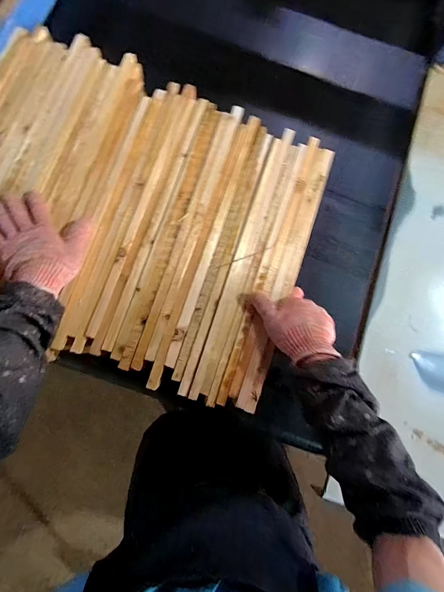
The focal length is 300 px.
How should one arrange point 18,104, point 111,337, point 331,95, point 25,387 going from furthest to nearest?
point 331,95, point 18,104, point 111,337, point 25,387

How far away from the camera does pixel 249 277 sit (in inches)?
20.04

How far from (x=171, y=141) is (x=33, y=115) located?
9.67 inches

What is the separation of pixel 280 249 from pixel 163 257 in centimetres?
20.3

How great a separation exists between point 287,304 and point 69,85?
561 millimetres

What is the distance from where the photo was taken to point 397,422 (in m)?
0.54

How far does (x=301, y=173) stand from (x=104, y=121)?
373 mm

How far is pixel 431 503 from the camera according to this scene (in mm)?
335

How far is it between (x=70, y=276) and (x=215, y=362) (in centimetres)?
26.7

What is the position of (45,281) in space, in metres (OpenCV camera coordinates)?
(-0.259, -0.021, 0.435)

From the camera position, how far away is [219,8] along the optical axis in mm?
744

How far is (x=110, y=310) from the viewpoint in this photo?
48.3 cm

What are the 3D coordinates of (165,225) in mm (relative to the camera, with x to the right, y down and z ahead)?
(-98, -122, 514)

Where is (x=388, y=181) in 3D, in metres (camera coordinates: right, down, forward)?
(0.345, -0.237, 0.615)

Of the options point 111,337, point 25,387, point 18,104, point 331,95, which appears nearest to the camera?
point 25,387

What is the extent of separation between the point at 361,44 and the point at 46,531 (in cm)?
202.5

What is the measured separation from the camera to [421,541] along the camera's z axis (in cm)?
31.7

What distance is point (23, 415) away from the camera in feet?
1.20

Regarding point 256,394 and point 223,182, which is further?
point 223,182

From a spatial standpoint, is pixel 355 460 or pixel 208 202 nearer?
pixel 355 460

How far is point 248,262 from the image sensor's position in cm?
51.3

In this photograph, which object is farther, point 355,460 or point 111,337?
point 111,337

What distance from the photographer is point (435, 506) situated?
0.34m
